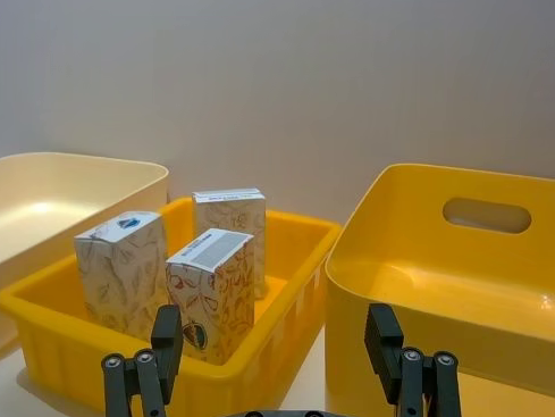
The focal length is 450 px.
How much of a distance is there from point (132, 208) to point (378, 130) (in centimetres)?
27.0

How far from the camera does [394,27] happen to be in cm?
43.9

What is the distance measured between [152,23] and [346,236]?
1.224 ft

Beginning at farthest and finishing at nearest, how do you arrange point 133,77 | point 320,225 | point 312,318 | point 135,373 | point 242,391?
point 133,77
point 320,225
point 312,318
point 242,391
point 135,373

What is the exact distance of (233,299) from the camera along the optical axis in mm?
285

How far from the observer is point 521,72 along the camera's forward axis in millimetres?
417

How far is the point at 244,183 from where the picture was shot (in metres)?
0.54

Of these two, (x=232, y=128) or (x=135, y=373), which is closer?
(x=135, y=373)

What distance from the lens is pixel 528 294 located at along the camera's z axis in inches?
17.59

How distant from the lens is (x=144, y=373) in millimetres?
138

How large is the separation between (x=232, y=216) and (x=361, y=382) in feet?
0.63

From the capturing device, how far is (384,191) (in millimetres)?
441

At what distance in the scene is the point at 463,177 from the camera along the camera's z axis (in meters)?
0.45

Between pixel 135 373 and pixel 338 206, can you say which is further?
pixel 338 206

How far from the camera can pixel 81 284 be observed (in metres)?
0.34

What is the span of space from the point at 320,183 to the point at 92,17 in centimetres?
34.6

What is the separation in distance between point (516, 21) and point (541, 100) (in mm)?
73

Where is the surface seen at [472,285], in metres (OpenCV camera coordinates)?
(0.199, 0.079, 0.464)

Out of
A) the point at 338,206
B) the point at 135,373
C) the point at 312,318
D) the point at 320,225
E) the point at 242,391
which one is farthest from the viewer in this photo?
the point at 338,206

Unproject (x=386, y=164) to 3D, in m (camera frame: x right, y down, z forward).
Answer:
(0.114, -0.046, 0.480)

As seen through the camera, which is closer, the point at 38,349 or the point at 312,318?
the point at 38,349

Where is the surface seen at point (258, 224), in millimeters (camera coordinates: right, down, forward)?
(-17, 14, 393)

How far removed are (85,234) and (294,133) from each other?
0.894 feet
